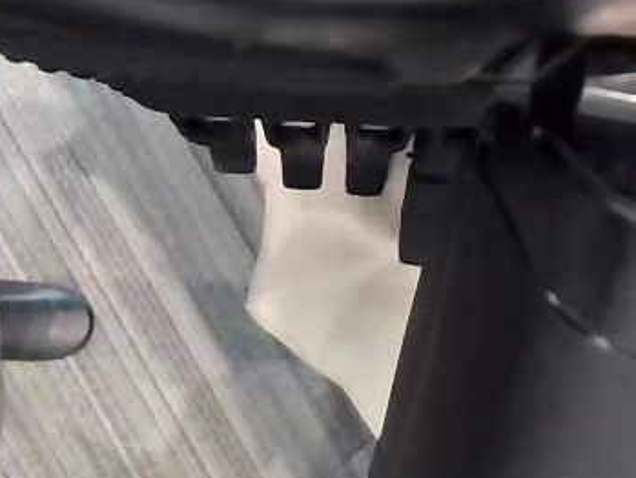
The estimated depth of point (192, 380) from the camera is 23.2 inches.
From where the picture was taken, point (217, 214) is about 23.8 inches away.
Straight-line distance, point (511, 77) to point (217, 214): 22.0 inches.
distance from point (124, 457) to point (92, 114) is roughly 13.7 inches
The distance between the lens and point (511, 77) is 2.3 inches.
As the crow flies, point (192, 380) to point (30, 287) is 7.1 inches.
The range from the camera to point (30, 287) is 20.7 inches.
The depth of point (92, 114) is 22.7 inches.
